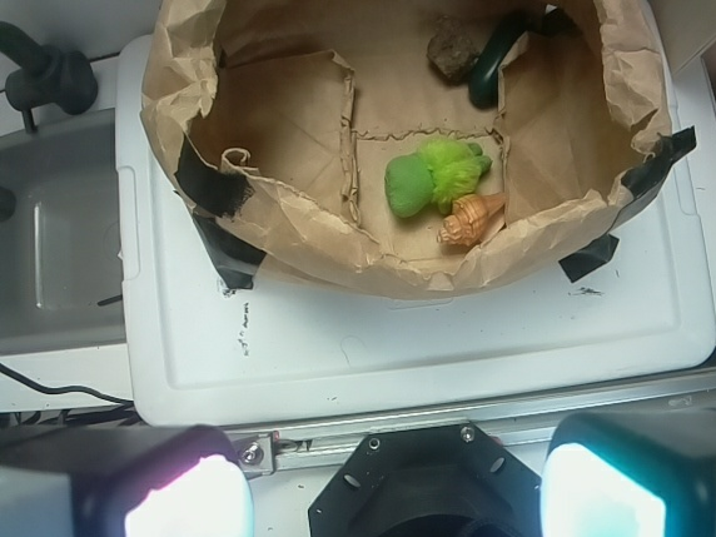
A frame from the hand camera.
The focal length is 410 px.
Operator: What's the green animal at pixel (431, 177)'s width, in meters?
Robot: Roughly 0.04 meters.
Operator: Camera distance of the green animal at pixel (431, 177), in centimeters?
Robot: Roughly 26 centimeters.
